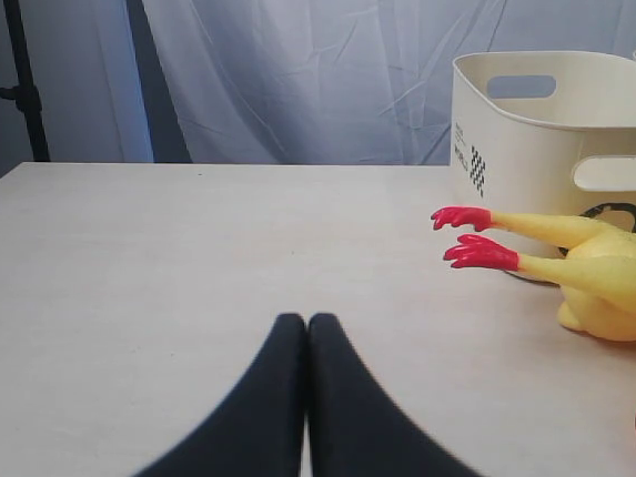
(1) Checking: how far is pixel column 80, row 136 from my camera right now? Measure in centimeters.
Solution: around 107.0 centimeters
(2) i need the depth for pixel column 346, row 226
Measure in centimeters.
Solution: around 56.0 centimeters
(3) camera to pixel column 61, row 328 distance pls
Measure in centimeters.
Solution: around 42.8 centimeters
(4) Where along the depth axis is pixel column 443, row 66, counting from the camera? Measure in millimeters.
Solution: around 778 millimeters
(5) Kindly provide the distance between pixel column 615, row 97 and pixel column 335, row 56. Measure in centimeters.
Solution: around 37.8 centimeters
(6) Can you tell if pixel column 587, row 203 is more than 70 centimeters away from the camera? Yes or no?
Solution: no
